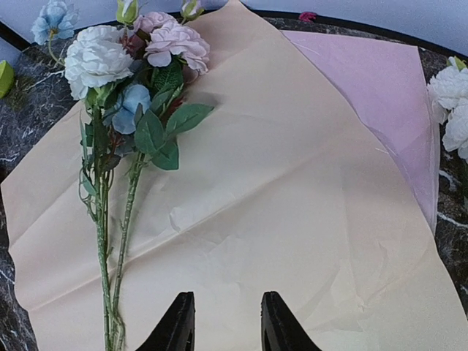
Which way should I slide the crop box to centre the blue blossom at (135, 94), left or right?

left

If the image were mistakenly rotated 180 degrees, which side of centre would the blue blossom land on, left or right?

right

